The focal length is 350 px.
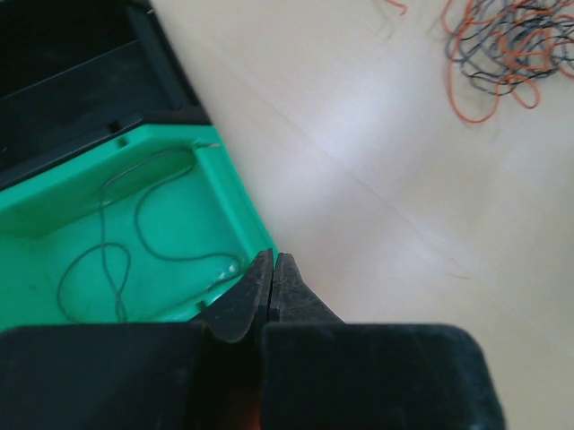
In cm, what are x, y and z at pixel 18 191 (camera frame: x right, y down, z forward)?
(-16.2, -1.7, 20.7)

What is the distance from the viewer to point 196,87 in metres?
0.300

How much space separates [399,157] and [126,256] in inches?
9.62

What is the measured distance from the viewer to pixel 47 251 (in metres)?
0.276

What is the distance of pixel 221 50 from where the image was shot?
0.304m

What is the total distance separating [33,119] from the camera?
0.286 metres

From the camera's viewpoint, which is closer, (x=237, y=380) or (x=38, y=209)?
(x=237, y=380)

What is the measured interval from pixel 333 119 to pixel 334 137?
0.053 feet

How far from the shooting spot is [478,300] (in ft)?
0.987

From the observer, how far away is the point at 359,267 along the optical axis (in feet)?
0.973

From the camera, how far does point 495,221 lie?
30.7 centimetres

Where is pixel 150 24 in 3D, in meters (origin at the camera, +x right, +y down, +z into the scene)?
(-0.106, -0.149, 0.264)

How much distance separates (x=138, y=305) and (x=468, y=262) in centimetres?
27.9

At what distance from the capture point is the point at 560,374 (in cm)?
30.0

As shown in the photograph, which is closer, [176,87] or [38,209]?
[38,209]

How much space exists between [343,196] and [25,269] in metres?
0.248

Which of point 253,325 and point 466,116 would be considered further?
point 466,116
